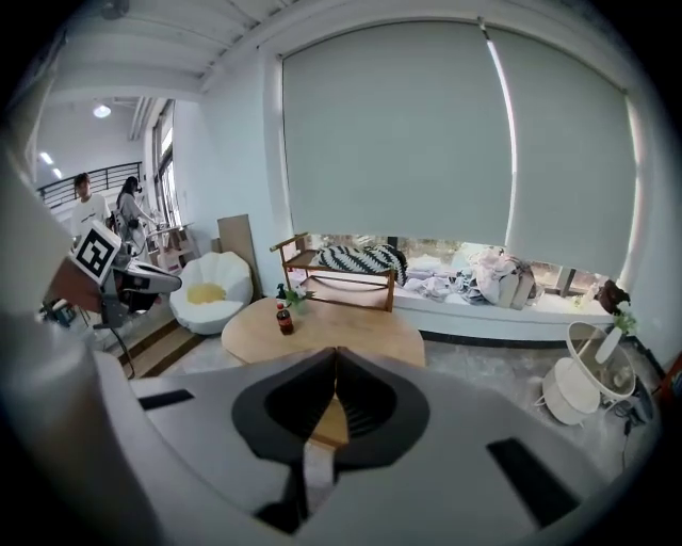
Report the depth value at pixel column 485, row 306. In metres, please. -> 0.859 metres from the camera.
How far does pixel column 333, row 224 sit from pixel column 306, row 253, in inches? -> roughly 13.5 inches
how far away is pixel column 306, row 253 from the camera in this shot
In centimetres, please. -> It's 116.8 centimetres away.
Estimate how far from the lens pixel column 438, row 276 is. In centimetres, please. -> The camera is 108.1 centimetres from pixel column 438, row 276.
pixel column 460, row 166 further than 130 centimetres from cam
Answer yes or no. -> no
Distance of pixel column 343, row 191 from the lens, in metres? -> That's 1.155 metres.
